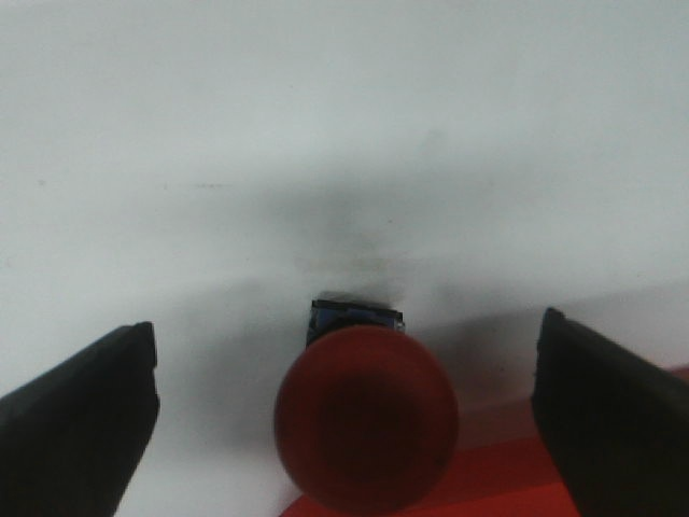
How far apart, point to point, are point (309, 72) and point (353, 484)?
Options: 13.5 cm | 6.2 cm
13.5 cm
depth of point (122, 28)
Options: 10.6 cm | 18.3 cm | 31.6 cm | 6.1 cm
18.3 cm
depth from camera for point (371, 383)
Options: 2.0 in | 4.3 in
4.3 in
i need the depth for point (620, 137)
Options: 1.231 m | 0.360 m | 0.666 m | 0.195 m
0.195 m
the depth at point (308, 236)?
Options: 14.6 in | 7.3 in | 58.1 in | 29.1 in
7.3 in
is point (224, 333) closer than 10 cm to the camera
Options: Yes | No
No
